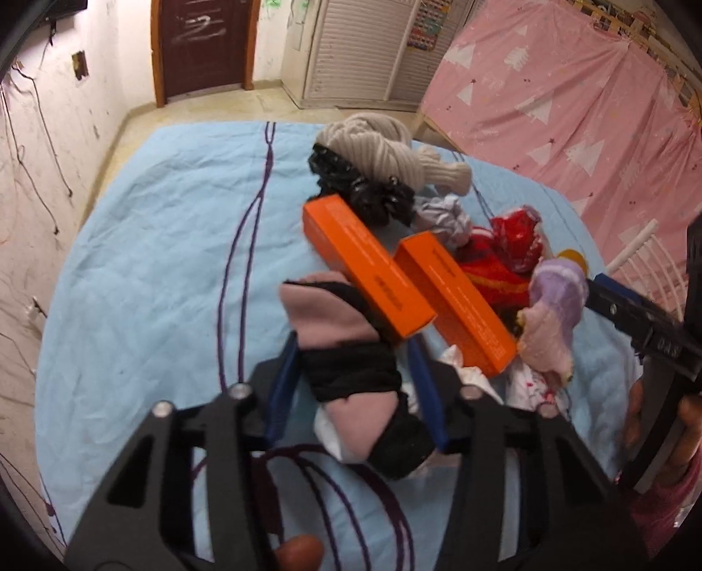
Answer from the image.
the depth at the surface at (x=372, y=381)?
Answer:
The surface at (x=372, y=381) has a depth from the camera of 94 mm.
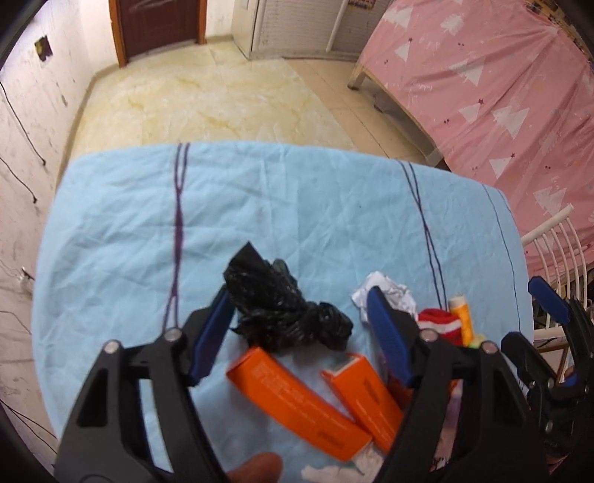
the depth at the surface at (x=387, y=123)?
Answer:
The surface at (x=387, y=123) has a depth from the camera of 1479 mm.
